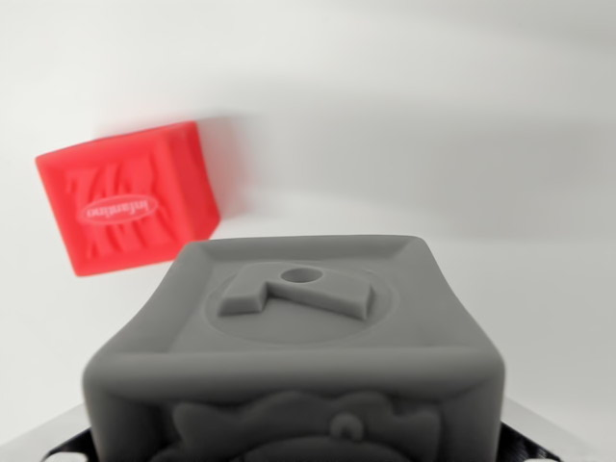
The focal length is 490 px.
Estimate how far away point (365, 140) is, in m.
0.245
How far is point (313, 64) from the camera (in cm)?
23.6
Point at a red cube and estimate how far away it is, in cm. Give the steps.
Position in the image: (131, 197)
Opposite edges: (56, 219), (208, 181)
Span in the image = sqrt((208 - 56)^2 + (219 - 181)^2) = 157 px
Real span ≈ 7.0 cm
Depth = focal length * real span / span in the image = 490 * 7.0 / 157 = 21.8 cm
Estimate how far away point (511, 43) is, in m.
0.232
